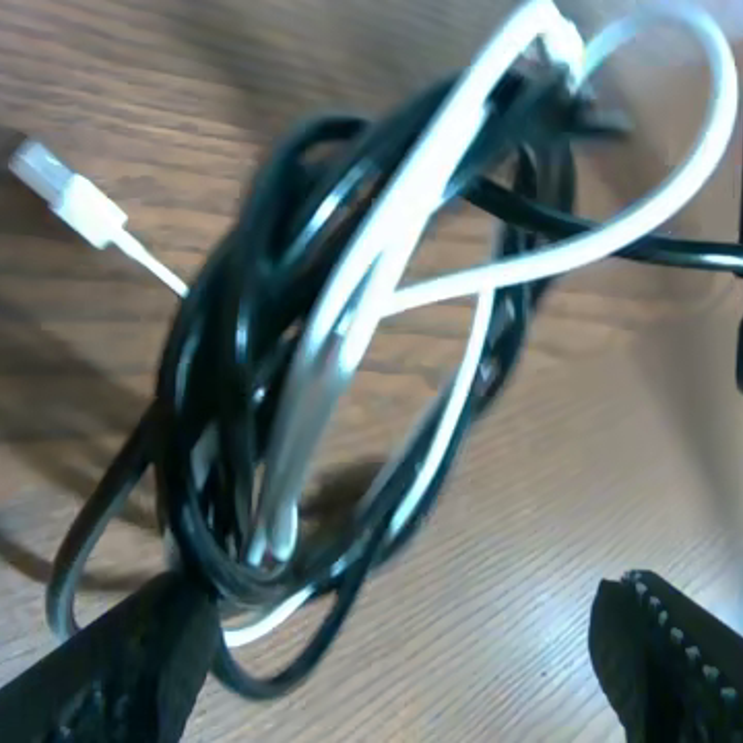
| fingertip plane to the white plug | 94 mm |
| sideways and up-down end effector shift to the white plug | 80 mm to the left, then 38 mm up |
